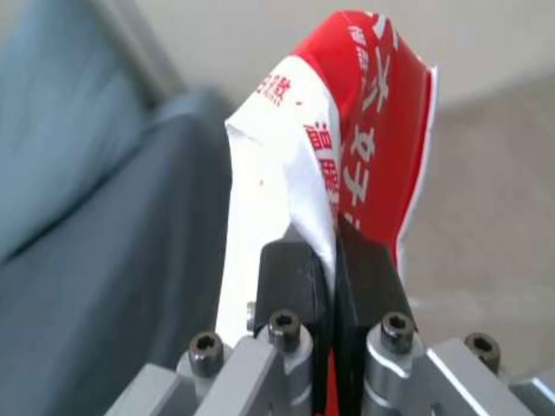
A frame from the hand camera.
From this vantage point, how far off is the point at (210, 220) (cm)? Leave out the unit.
97.0
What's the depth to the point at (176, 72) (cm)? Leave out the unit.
112.0
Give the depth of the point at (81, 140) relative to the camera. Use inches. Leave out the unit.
40.3
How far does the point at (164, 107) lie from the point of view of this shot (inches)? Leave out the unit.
44.9
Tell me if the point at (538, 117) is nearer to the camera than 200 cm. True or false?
true
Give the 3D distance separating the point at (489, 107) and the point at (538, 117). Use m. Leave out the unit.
0.109
